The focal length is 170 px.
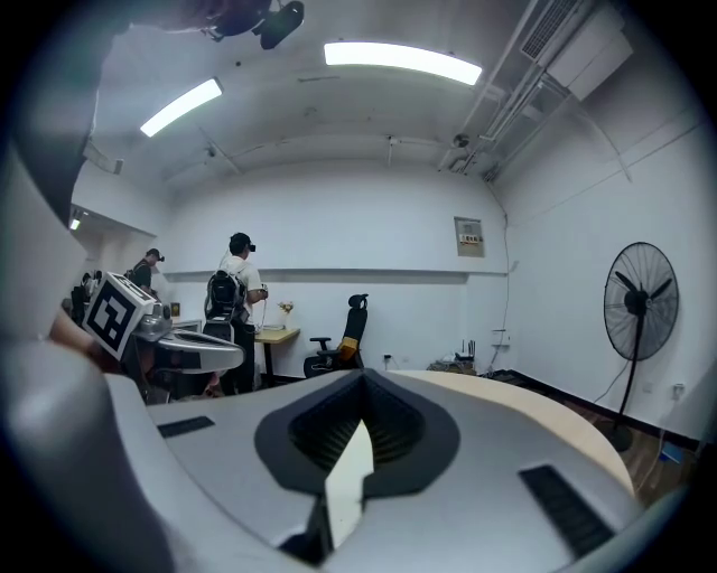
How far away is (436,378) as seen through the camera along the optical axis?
2.225 feet

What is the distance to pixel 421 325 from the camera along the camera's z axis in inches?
77.60

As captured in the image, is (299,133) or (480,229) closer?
(299,133)

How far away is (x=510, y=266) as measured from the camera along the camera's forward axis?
6.202 ft

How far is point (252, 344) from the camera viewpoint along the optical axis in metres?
1.225

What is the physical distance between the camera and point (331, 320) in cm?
195.7

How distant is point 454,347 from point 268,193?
3251 mm

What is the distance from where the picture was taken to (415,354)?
6.389ft

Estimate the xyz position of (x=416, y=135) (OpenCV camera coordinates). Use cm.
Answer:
(67.4, -185.8, 161.8)

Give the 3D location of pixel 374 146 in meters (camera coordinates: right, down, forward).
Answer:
(0.169, -1.801, 1.794)

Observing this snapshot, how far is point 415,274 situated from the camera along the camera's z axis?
2.010 m

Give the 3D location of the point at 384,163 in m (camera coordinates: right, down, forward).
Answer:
(0.324, -1.706, 2.037)

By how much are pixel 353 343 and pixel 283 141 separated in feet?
8.060

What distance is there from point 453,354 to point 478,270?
113.4 cm

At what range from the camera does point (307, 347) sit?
1.935 metres

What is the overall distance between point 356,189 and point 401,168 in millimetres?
732

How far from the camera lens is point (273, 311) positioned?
195.2 cm

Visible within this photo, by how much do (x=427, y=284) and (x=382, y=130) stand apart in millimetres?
1981

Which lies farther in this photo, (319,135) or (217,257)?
(217,257)

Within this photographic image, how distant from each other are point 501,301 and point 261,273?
10.493ft

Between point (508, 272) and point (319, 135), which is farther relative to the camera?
point (508, 272)
